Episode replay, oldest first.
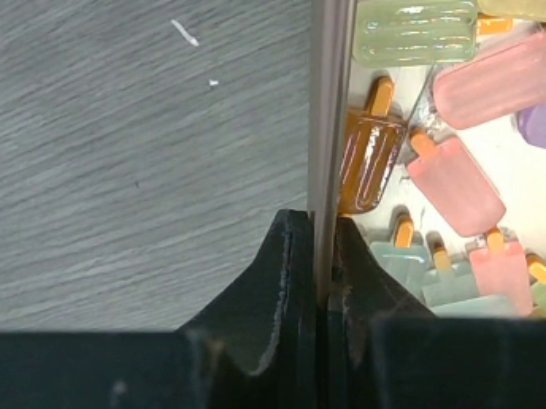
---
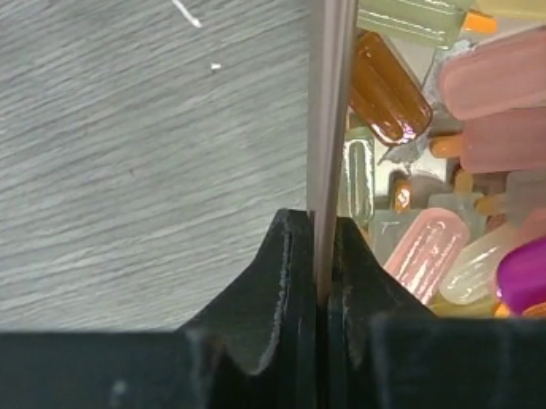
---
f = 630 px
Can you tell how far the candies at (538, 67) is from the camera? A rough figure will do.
162 mm

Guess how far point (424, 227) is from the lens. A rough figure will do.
187 mm

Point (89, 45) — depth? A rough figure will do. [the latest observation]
197 mm

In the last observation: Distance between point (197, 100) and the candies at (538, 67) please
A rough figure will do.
104 mm

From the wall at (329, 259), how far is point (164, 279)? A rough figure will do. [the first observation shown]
149 mm

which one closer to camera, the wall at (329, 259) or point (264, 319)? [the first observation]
Point (264, 319)

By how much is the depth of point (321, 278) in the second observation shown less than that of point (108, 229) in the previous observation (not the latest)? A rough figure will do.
139 mm

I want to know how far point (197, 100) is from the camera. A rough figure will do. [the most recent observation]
200 mm

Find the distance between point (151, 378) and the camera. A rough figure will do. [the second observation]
33 mm

